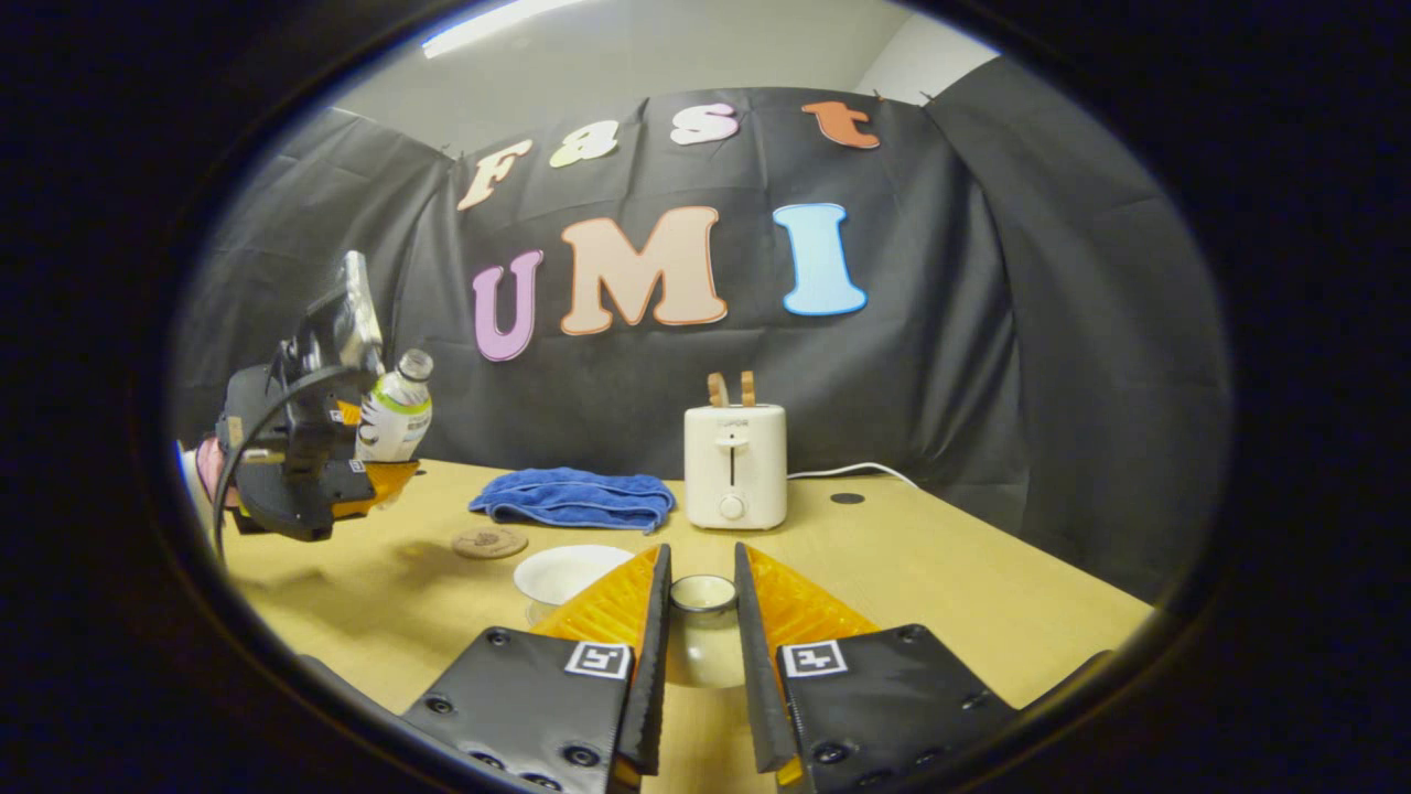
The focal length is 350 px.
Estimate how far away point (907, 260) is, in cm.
63.0
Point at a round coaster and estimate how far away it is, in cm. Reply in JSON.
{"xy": [487, 542], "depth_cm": 34.8}
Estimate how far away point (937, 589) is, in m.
0.221
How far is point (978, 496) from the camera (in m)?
0.581
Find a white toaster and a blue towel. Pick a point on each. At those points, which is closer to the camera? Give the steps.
White toaster: pixel (736, 439), depth: about 42.5 cm
Blue towel: pixel (566, 497), depth: about 47.3 cm
Depths: 42.5 < 47.3
Answer: white toaster
